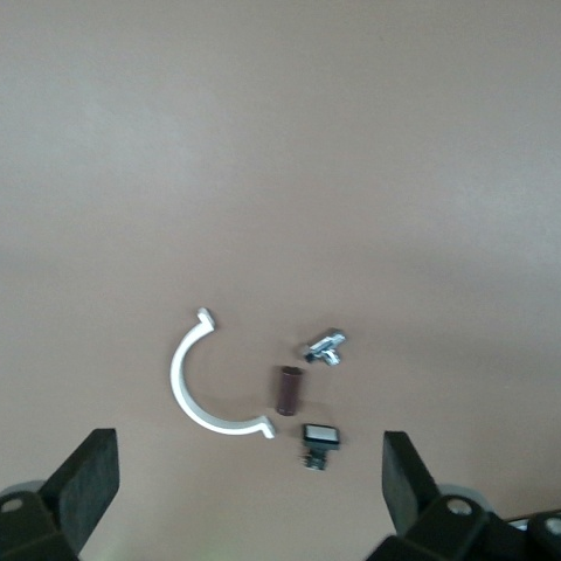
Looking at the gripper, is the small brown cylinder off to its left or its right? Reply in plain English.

From what I can see, right.

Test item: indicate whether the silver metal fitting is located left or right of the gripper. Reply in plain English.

Pretty sure it's right.

